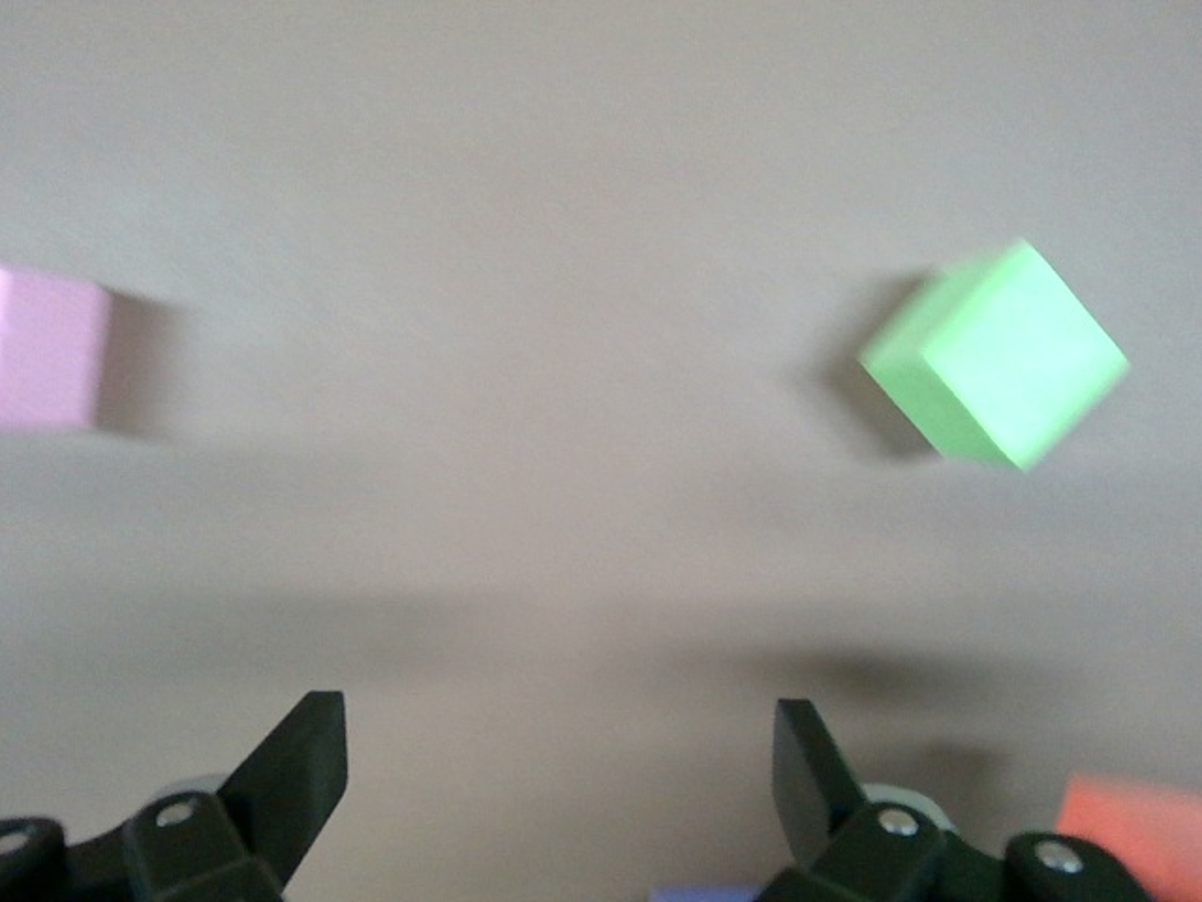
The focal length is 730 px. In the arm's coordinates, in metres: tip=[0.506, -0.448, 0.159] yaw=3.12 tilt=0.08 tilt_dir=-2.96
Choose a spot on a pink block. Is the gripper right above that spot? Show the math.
Pink block: at (51, 314)
Going straight down, the gripper lands at: (557, 571)
Error right in the image ≈ -0.189 m
Error up in the image ≈ 0.113 m
Image right, in the arm's axes = (cos(yaw), sin(yaw)) = (cos(3.12), sin(3.12)) = (-1.000, 0.022)
Image up, in the arm's axes = (-sin(yaw), cos(yaw)) = (-0.022, -1.000)
Move = error right * image right + error up * image up = -0.189 * (-1.000, 0.022) + 0.113 * (-0.022, -1.000) = (0.187, -0.117) m
Target = tip + move = (0.506, -0.448) + (0.187, -0.117) = (0.693, -0.565) m
Distance to move = sqrt(0.187^2 + (-0.117)^2) = 0.221 m
Lined up (within 0.02 m)? 0.221 >= 0.02, so no
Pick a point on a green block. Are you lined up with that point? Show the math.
Green block: at (996, 361)
Going straight down, the gripper lands at: (557, 571)
Error right in the image ≈ 0.164 m
Error up in the image ≈ 0.087 m
Image right, in the arm's axes = (cos(yaw), sin(yaw)) = (cos(3.12), sin(3.12)) = (-1.000, 0.022)
Image up, in the arm's axes = (-sin(yaw), cos(yaw)) = (-0.022, -1.000)
Move = error right * image right + error up * image up = 0.164 * (-1.000, 0.022) + 0.087 * (-0.022, -1.000) = (-0.166, -0.083) m
Target = tip + move = (0.506, -0.448) + (-0.166, -0.083) = (0.340, -0.531) m
Distance to move = sqrt((-0.166)^2 + (-0.083)^2) = 0.186 m
Lined up (within 0.02 m)? 0.186 >= 0.02, so no
